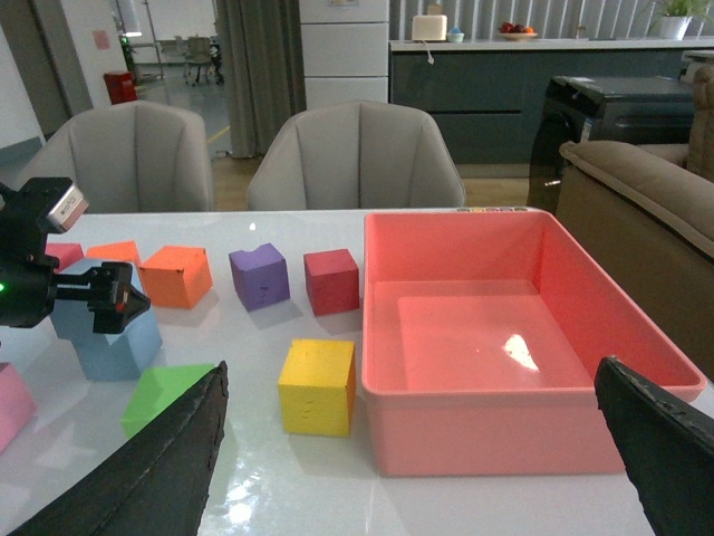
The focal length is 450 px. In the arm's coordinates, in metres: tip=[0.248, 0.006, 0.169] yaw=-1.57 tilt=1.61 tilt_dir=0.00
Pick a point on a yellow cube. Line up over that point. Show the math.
Yellow cube: at (318, 385)
Spot straight below the gripper: below the image
Gap right in the image ≈ -0.049 m
Gap up in the image ≈ 0.212 m
Image right, in the arm's axes = (cos(yaw), sin(yaw)) = (cos(-1.57), sin(-1.57)) = (0.001, -1.000)
Image up, in the arm's axes = (-sin(yaw), cos(yaw)) = (1.000, 0.001)
Move = gap right · image right + gap up · image up = -0.049 · (0.001, -1.000) + 0.212 · (1.000, 0.001) = (0.212, 0.049) m
New position = tip + move = (0.248, 0.006) + (0.212, 0.049) = (0.460, 0.055) m
Distance to move = √(0.212² + 0.049²) = 0.218 m
Lined up to begin with (within 0.02 m)? 0.218 ≥ 0.02, so no
